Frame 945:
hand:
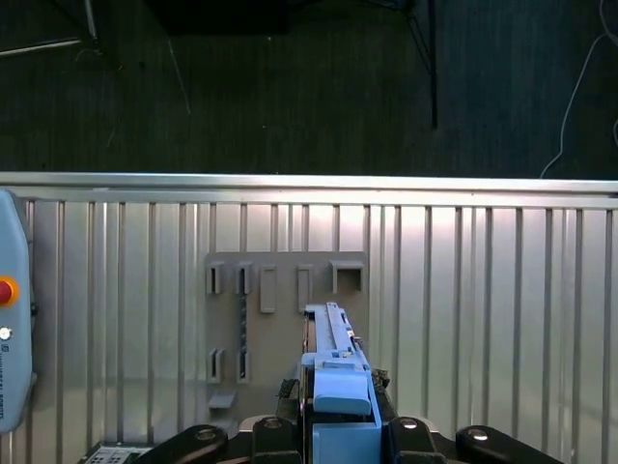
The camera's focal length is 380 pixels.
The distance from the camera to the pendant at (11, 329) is 45.0 centimeters.
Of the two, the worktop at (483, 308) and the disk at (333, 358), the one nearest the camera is the disk.
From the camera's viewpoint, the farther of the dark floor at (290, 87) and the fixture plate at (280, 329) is the dark floor.
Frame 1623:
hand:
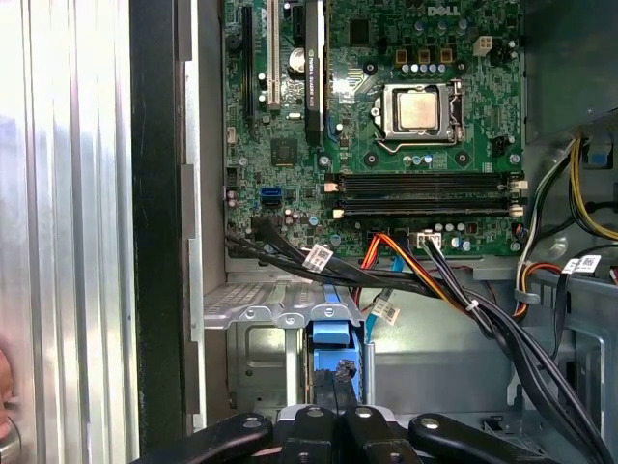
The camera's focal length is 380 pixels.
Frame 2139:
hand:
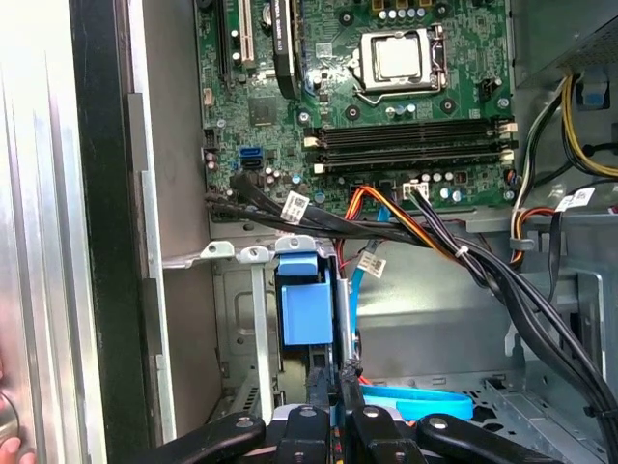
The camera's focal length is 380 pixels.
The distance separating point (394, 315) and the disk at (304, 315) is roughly 17.9 centimeters.
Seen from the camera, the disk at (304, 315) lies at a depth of 16.8 centimeters.
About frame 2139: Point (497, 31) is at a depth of 30.0 centimeters.
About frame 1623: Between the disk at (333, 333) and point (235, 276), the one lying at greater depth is point (235, 276).
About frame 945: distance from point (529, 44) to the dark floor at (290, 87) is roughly 85.8 centimeters
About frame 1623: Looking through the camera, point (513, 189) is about 30.8 centimeters away.
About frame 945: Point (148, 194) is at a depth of 49.3 centimeters.
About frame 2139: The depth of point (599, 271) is 21.8 centimeters.
